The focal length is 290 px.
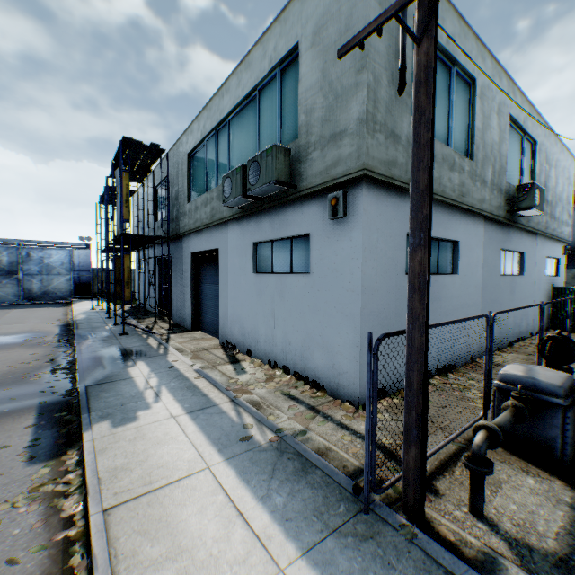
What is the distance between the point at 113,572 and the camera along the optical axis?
2789mm

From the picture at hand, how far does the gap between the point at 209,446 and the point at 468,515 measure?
12.4ft

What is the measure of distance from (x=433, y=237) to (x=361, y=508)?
6896mm

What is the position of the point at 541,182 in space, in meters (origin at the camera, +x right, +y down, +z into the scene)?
(11.67, -4.81, 13.22)

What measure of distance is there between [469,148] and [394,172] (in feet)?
14.4

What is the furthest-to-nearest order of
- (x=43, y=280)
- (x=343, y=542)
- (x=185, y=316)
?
(x=43, y=280) → (x=185, y=316) → (x=343, y=542)

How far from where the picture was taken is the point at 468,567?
287 cm

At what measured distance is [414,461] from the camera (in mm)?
3420

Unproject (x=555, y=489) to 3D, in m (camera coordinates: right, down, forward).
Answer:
(3.67, 2.76, 3.93)

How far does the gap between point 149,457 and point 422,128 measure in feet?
19.5

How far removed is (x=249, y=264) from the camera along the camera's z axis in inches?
386

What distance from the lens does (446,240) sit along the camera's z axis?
8.59 meters

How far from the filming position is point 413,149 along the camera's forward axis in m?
3.32

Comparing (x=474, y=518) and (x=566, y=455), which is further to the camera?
(x=566, y=455)

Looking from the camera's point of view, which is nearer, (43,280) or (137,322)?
(137,322)

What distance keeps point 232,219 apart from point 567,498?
10.5 m

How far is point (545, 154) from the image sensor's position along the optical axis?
44.2 feet

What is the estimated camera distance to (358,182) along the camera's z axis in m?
6.04

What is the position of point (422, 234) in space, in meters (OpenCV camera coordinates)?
(1.55, -0.60, 3.30)

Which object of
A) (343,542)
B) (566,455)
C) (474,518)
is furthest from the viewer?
(566,455)

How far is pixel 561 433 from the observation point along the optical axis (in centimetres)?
432

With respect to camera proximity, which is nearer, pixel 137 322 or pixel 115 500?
pixel 115 500

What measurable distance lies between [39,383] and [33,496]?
535 centimetres
